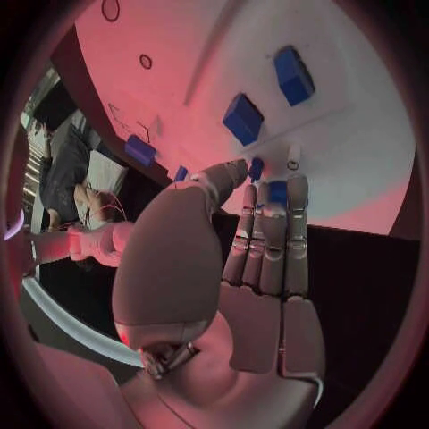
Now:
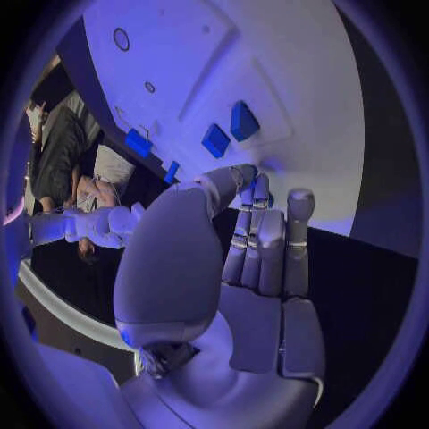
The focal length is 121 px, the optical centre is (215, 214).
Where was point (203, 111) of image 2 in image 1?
[222, 78]
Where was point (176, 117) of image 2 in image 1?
[182, 100]
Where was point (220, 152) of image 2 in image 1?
[253, 133]
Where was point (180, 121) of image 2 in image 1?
[187, 106]
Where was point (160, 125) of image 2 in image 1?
[162, 120]
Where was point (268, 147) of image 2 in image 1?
[316, 126]
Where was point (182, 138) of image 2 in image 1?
[191, 133]
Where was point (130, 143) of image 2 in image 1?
[130, 151]
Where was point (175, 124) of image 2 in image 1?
[181, 112]
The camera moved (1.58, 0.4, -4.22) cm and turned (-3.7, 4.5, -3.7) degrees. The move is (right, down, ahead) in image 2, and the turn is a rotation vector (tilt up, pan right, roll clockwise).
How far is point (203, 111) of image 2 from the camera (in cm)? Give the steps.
Same point in image 1: (222, 78)
Lens distortion: too large to triangulate
Depth by eye ≈ 9.6 cm
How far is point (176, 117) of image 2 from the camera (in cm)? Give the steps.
Same point in image 1: (182, 100)
Lens distortion: too large to triangulate
Depth by eye ≈ 12.0 cm
